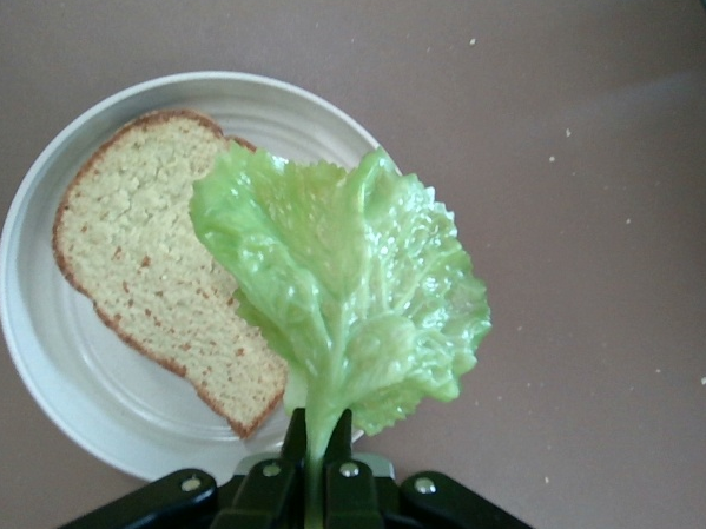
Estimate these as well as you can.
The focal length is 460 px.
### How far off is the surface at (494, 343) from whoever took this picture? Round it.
27 cm.

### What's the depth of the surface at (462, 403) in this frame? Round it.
26 cm.

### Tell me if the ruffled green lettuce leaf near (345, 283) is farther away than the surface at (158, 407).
No.

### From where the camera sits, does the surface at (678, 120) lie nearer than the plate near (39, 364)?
No.

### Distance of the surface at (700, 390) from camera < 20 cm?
No.

